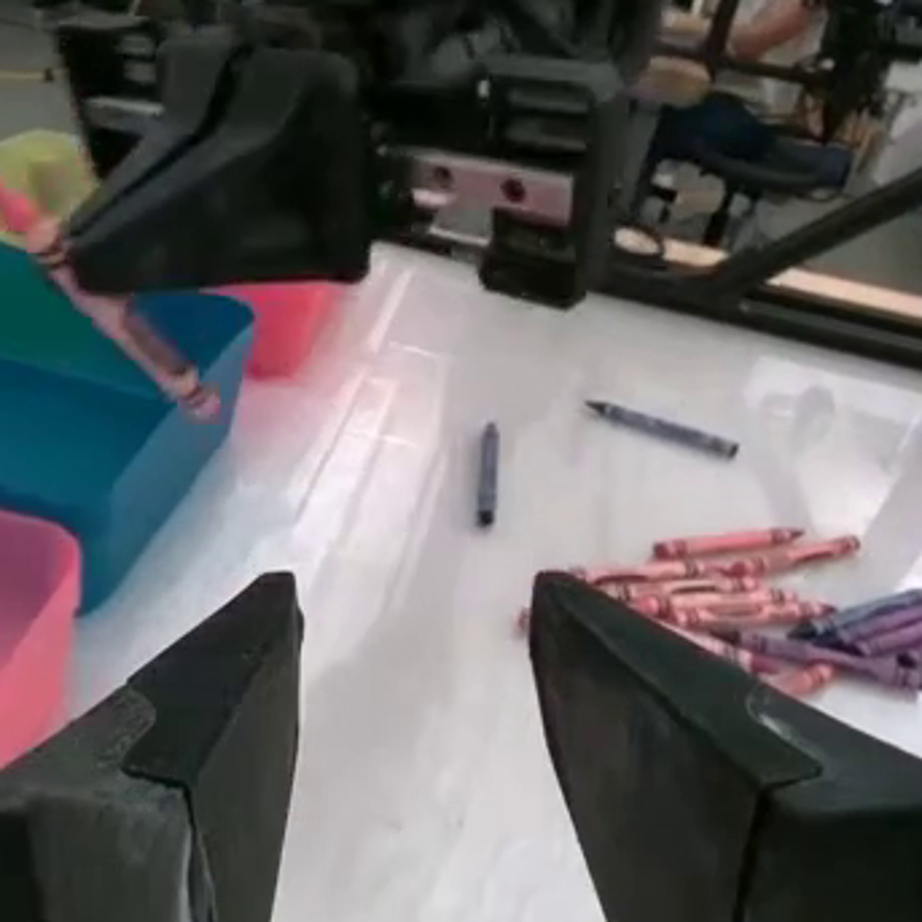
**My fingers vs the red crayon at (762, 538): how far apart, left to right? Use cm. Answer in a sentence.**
The arm's lateral step to align the jaws with the red crayon at (762, 538) is 20.1 centimetres right.

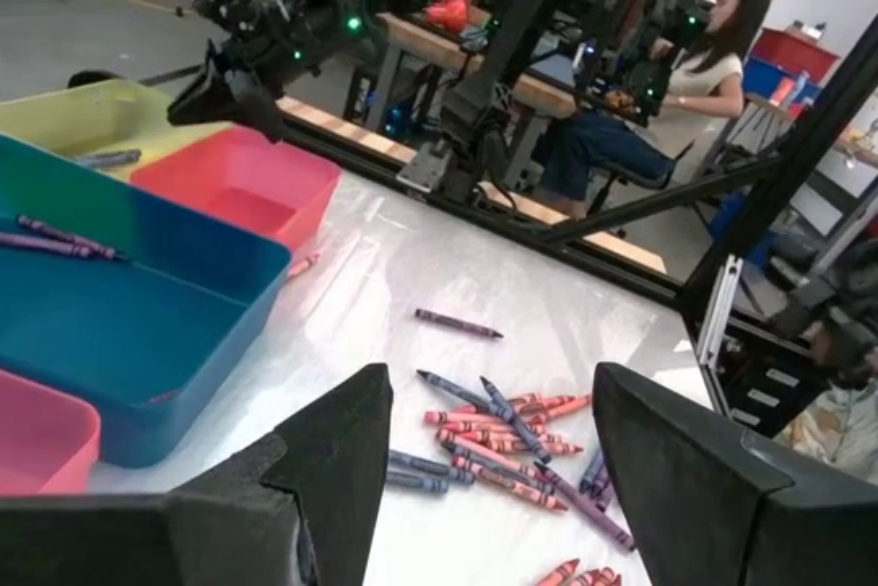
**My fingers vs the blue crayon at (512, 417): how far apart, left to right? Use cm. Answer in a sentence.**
The arm's lateral step to align the jaws with the blue crayon at (512, 417) is 4.8 centimetres right.

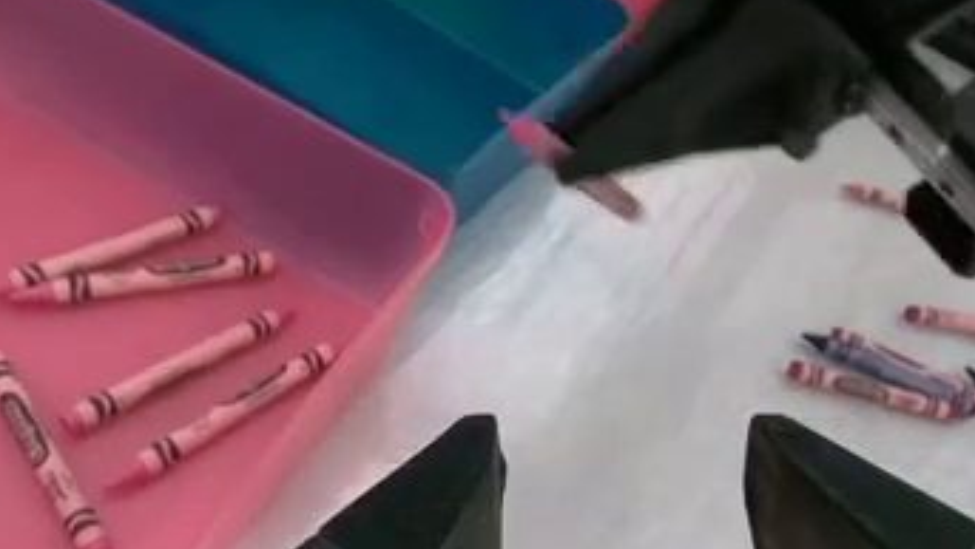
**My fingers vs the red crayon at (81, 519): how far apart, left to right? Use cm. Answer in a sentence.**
The arm's lateral step to align the jaws with the red crayon at (81, 519) is 14.6 centimetres left.

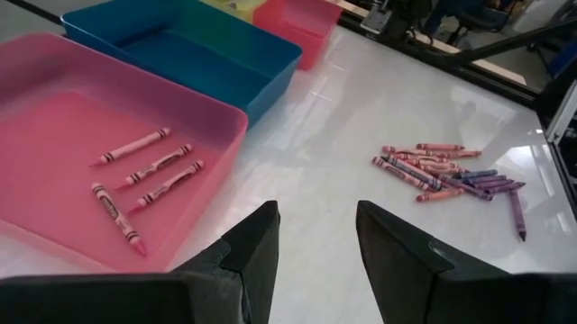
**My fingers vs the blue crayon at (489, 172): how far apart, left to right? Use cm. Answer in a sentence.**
The arm's lateral step to align the jaws with the blue crayon at (489, 172) is 28.9 centimetres right.

